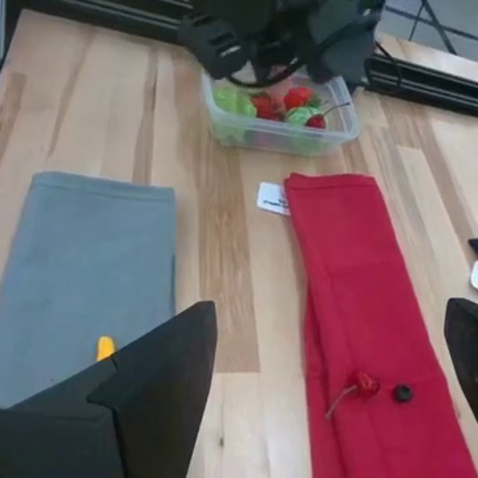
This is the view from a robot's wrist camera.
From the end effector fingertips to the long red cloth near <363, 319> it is 11 inches.
